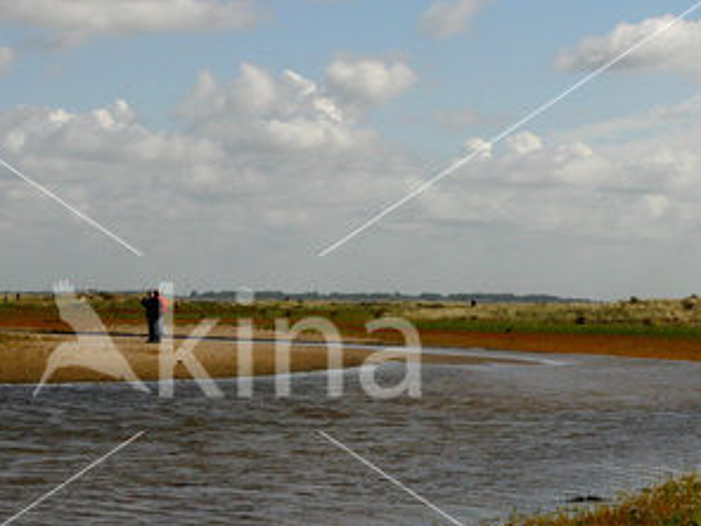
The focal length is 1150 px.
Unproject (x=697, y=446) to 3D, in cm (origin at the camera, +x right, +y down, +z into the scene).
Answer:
(771, 413, 2641)

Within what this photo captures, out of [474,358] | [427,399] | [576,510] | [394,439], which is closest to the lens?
[576,510]

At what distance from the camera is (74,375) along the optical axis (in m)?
41.8

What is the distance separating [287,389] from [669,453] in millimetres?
17059

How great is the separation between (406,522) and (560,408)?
1904cm

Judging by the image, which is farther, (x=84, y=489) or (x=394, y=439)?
(x=394, y=439)

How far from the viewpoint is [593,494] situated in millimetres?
19275

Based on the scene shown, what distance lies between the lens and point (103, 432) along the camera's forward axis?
26.2 meters

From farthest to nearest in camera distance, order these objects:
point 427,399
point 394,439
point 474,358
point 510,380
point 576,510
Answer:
point 474,358 > point 510,380 > point 427,399 > point 394,439 > point 576,510

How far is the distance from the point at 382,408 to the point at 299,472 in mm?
12588

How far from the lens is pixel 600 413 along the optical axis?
33.7 meters

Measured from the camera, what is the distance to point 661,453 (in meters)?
25.0

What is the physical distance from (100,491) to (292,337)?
59.0 metres

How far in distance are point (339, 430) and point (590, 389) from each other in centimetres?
1682

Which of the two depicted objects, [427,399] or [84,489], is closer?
[84,489]

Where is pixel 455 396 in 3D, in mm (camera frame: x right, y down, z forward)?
(3410, 4383, 37837)

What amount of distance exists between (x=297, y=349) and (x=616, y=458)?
3923cm

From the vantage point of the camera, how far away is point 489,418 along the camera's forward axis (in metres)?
31.5

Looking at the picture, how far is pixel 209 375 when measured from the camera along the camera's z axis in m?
43.9

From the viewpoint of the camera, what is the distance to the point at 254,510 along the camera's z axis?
1698 cm

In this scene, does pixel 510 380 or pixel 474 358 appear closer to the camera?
pixel 510 380

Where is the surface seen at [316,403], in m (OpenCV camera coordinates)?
(-1.04, 4.27, 34.68)

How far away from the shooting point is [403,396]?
37.3 m
